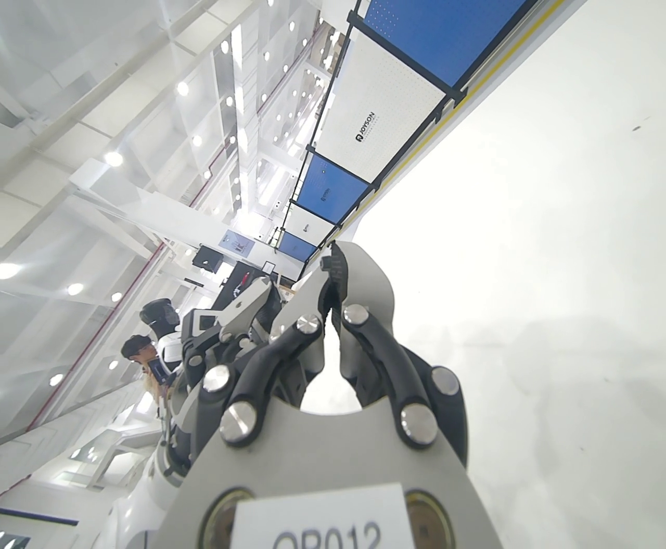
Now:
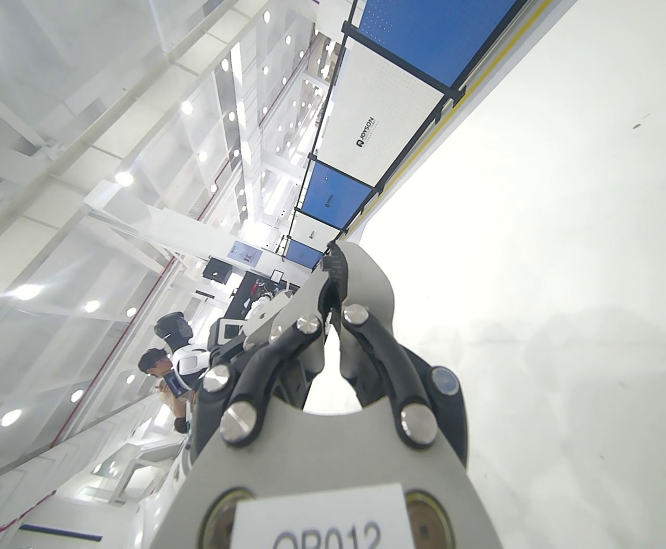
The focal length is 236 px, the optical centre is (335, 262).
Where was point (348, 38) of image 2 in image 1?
[353, 29]
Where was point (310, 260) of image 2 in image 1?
[303, 253]
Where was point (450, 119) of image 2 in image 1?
[451, 119]
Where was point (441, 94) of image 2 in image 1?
[443, 94]
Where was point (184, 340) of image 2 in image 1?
[171, 327]
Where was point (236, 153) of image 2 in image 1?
[232, 139]
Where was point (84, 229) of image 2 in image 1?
[68, 209]
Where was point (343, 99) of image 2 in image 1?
[344, 91]
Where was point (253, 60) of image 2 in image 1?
[254, 44]
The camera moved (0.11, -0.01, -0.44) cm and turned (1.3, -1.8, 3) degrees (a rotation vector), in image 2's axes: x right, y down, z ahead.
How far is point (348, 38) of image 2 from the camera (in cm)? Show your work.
In image 1: (353, 29)
Lens distortion: small
Without the rotation = (353, 29) rotated by (-1.3, 1.8, -3) degrees = (348, 38)
Disparity in x = 348 - 348 = 0 px, too small to triangulate
Estimated depth ~ 185.4 cm
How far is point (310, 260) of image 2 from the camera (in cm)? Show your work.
In image 1: (303, 253)
Lens distortion: small
Without the rotation = (303, 253) rotated by (-1.3, 1.8, -3) degrees = (310, 260)
Disparity in x = 310 - 310 = 0 px, too small to triangulate
Estimated depth ~ 549.5 cm
